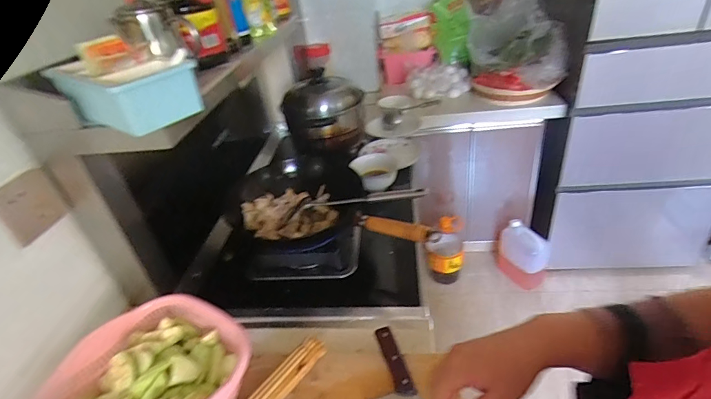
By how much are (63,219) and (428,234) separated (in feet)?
2.006

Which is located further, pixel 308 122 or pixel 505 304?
pixel 505 304

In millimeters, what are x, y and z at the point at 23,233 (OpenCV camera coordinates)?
(-495, 51, 574)

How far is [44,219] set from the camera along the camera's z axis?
1.978 ft

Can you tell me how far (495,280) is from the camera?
1.764 m

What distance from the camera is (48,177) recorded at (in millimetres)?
607

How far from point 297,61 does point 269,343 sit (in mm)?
982

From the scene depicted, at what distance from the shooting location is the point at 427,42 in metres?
1.662

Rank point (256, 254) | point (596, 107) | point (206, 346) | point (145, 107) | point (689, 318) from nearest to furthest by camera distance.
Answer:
point (689, 318) → point (145, 107) → point (206, 346) → point (256, 254) → point (596, 107)

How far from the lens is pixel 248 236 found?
0.850 m

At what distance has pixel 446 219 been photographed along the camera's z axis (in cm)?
165.3

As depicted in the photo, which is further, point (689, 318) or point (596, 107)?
point (596, 107)

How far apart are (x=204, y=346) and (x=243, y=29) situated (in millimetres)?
708

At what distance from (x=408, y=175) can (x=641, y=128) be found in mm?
917

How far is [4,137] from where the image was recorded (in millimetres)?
562

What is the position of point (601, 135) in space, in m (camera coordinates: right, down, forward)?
(0.916, -0.238, 1.435)

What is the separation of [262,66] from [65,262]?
967 millimetres

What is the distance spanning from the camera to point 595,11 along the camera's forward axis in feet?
3.987

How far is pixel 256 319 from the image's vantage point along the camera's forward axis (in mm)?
757

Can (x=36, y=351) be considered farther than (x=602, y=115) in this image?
No

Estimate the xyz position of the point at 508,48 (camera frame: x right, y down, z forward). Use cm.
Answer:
(53.8, -53.1, 135.0)

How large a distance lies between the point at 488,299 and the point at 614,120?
847 millimetres

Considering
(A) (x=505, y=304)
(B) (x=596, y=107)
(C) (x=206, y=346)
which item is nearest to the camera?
(C) (x=206, y=346)
